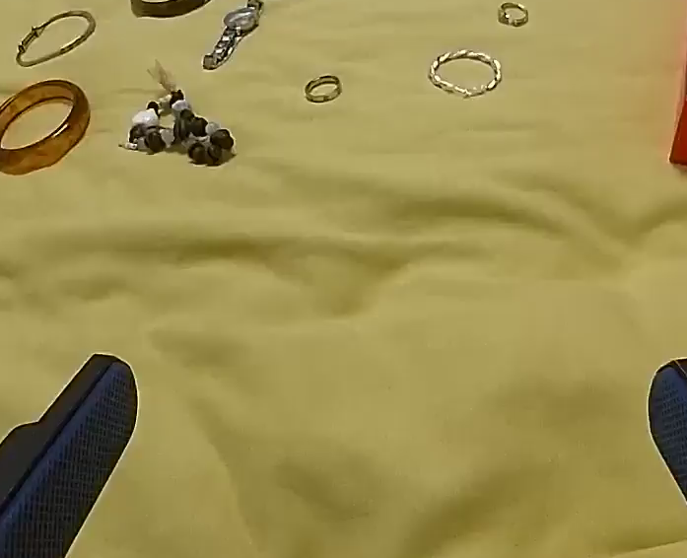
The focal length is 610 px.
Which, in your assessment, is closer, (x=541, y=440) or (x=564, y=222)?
(x=541, y=440)

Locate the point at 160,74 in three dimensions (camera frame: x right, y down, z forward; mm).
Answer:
(-117, -124, 354)

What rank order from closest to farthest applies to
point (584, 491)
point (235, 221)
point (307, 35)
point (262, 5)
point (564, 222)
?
point (584, 491) < point (564, 222) < point (235, 221) < point (307, 35) < point (262, 5)

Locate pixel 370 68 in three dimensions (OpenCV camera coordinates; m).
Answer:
(0.014, -0.118, 0.327)

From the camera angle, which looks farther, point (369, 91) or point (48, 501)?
point (369, 91)

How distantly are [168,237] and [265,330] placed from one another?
7.3 cm

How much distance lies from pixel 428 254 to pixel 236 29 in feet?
0.731

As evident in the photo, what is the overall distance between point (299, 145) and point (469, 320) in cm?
12.8

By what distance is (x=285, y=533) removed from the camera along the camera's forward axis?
189 mm

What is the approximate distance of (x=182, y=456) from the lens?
211 mm

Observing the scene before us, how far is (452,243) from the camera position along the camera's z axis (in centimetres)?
25.3

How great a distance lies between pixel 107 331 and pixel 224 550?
0.111 m

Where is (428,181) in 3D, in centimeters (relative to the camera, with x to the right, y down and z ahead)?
(3.8, -4.4, 27.1)

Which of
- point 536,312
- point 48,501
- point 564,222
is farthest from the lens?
point 564,222

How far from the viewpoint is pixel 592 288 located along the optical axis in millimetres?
229

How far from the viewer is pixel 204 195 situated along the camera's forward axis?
0.940 feet

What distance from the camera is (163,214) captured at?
0.283 meters

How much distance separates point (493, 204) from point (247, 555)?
0.573 feet

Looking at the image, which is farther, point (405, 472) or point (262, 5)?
point (262, 5)

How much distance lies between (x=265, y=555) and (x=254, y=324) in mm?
92

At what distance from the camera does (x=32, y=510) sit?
7.3 centimetres

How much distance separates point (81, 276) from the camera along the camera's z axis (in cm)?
27.3

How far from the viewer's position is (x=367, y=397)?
0.213 m
